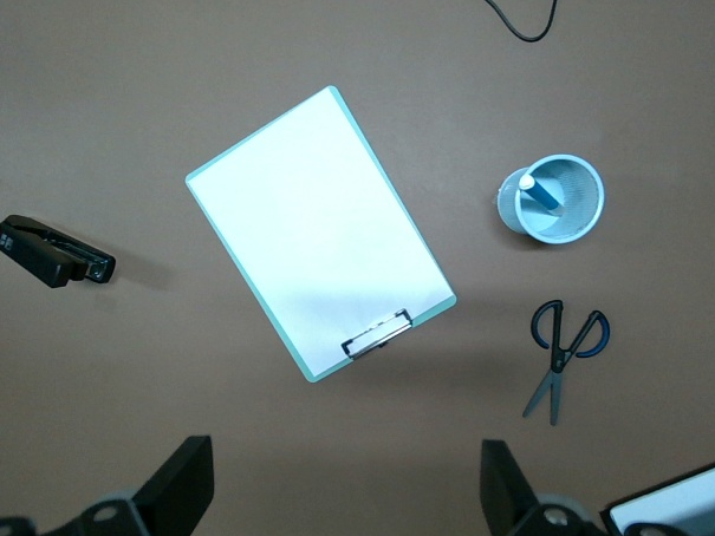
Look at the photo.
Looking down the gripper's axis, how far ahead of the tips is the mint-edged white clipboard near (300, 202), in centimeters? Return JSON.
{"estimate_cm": 42.3}
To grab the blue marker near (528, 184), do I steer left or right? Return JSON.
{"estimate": "right"}
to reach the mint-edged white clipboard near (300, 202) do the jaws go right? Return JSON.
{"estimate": false}
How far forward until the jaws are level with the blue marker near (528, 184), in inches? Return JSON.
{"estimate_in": 11.5}
